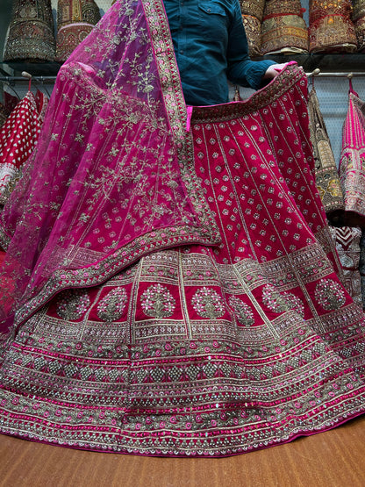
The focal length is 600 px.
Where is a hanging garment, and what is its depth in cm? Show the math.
Position in the image: (324, 163)
Edge pixels: (311, 88), (338, 225)
Size in the image = sqrt((338 - 311)^2 + (225 - 88)^2) = 140 px
Physical size: about 75.0 cm
Depth = focal length * physical size / size in the image = 600 * 75.0 / 140 = 321.4 cm
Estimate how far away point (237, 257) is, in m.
2.065
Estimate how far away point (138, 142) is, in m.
2.082
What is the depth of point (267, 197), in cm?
212.9
